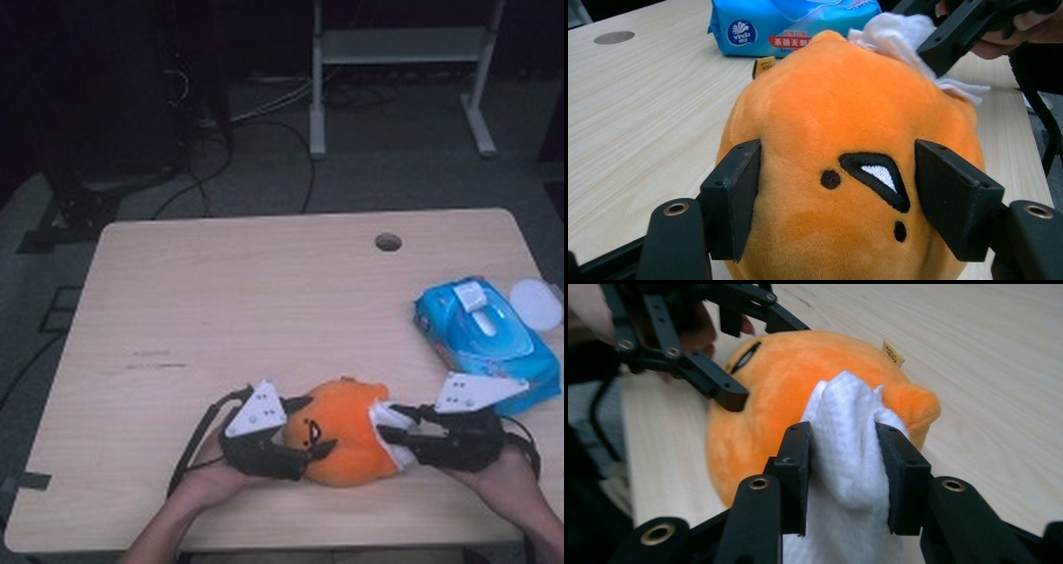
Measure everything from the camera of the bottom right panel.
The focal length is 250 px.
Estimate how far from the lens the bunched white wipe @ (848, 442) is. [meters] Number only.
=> 0.083
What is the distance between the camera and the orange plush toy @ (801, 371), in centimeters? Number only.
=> 13.2
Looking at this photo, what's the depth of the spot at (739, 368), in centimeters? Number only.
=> 15.2
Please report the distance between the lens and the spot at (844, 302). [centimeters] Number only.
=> 37.5
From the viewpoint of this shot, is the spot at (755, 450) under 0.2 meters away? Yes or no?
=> Yes
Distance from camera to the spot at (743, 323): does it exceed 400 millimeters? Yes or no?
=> No
